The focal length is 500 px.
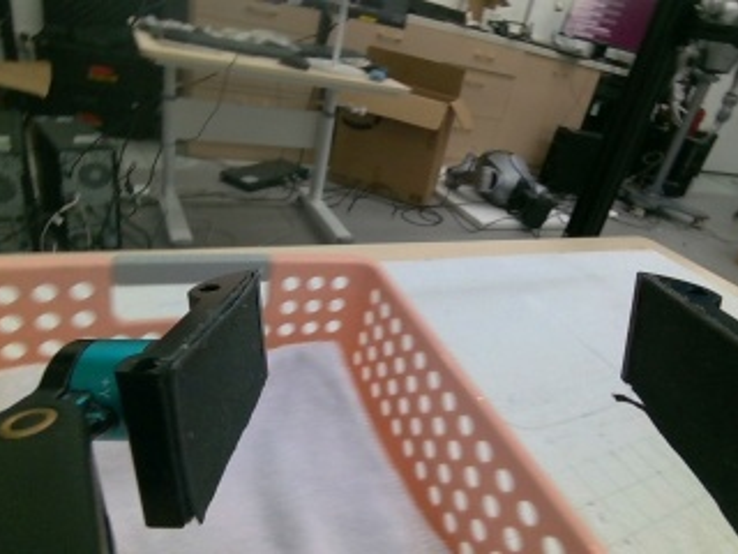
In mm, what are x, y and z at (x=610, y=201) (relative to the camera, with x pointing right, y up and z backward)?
(734, 228, -1478)

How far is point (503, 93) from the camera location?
2.94 meters

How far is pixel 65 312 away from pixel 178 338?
215mm

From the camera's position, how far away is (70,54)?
214.7 centimetres

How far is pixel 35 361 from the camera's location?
25.6 cm

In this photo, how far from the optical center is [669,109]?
3.22 meters

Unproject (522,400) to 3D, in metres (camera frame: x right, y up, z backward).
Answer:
(0.110, -0.088, -0.352)

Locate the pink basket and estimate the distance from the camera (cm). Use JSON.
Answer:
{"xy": [404, 356], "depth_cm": 26.9}

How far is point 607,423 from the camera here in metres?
0.35

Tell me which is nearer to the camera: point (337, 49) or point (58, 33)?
point (337, 49)

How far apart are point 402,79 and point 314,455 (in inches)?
94.69

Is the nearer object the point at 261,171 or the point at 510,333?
the point at 510,333

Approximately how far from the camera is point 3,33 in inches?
80.33

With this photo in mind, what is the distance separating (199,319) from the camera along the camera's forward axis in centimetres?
8.0

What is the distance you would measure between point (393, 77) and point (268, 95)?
0.70 meters

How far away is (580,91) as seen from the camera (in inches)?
125.81

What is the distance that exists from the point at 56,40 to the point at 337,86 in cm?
138.6

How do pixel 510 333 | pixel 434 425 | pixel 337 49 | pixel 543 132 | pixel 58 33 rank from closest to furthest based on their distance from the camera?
pixel 434 425
pixel 510 333
pixel 337 49
pixel 58 33
pixel 543 132
